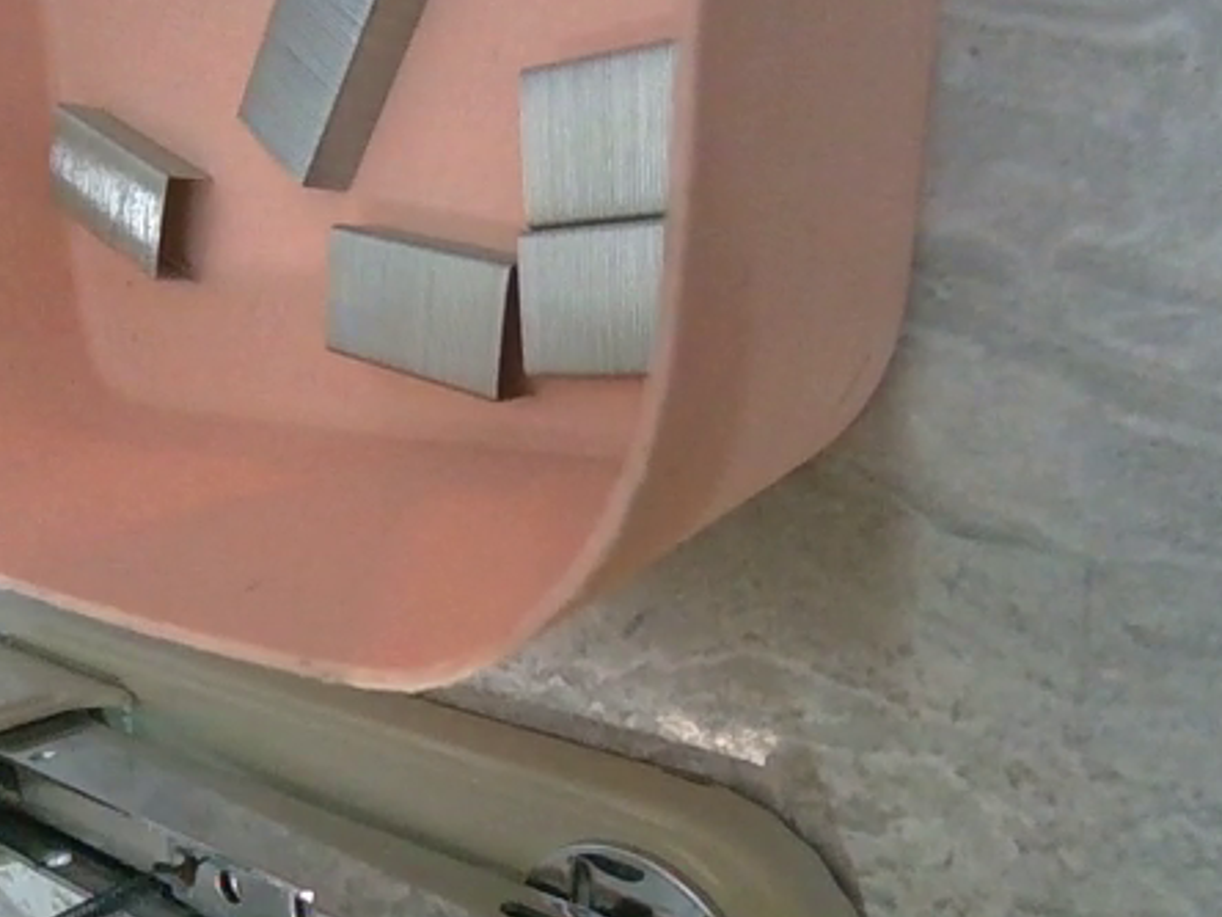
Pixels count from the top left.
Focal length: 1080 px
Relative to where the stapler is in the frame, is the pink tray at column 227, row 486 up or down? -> Up
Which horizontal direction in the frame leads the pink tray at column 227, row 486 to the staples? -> Right
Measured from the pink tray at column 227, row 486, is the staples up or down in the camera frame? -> Up
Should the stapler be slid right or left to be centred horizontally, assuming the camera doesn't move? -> Right
